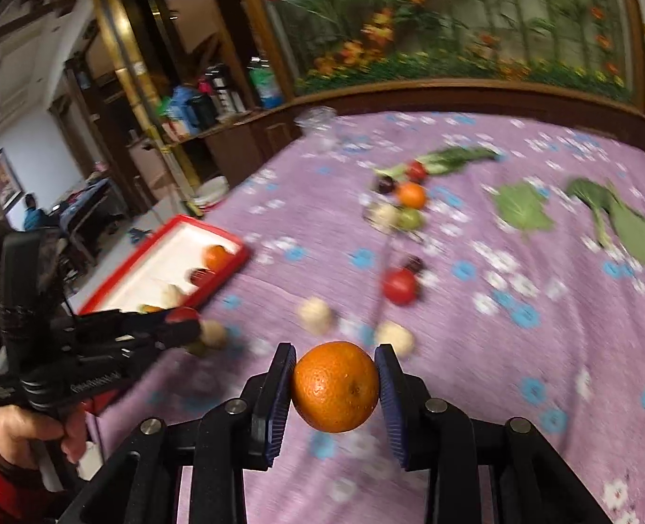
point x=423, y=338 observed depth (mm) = 219
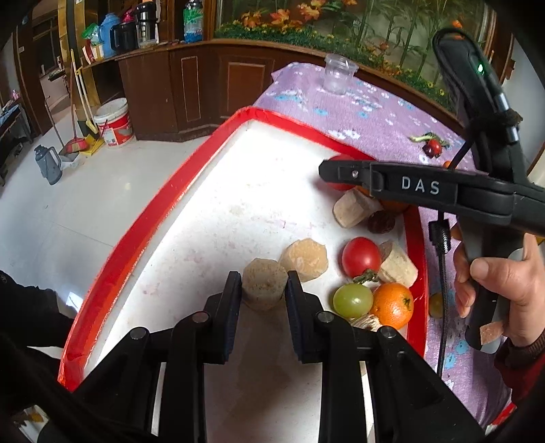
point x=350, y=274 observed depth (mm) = 130
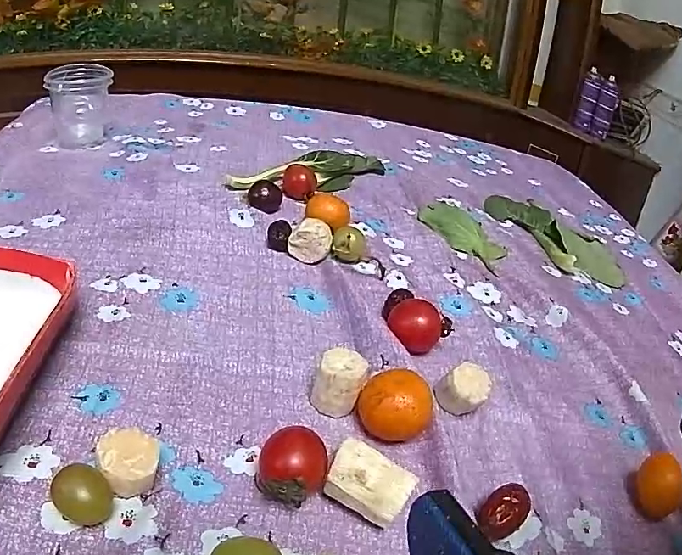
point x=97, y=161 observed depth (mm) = 482
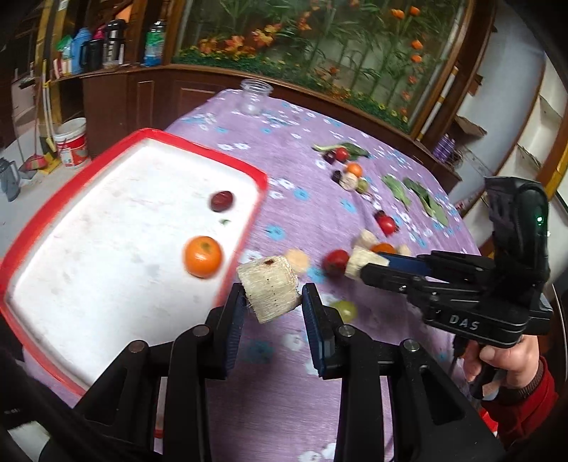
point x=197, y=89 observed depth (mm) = 1091
